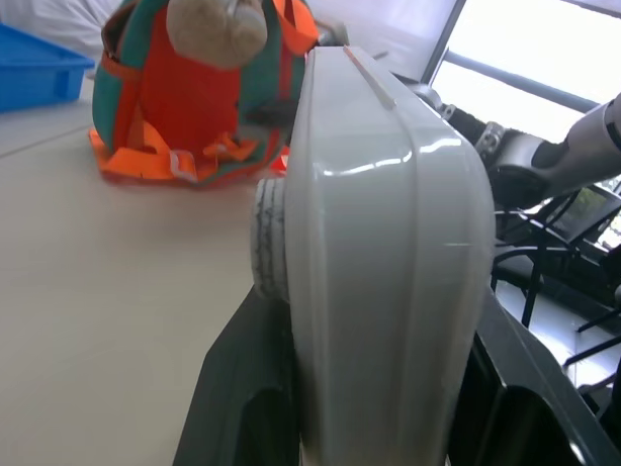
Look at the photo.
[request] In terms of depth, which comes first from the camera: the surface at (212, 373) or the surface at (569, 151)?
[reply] The surface at (212, 373) is the nearer one.
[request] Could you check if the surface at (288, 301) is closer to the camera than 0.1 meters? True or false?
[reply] true
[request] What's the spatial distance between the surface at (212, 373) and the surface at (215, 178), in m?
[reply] About 0.353 meters, straight-line.
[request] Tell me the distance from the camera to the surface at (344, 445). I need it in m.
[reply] It's 0.063 meters away.
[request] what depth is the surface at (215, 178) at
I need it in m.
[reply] Close to 0.396 meters.
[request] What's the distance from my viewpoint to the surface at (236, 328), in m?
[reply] About 0.067 meters.
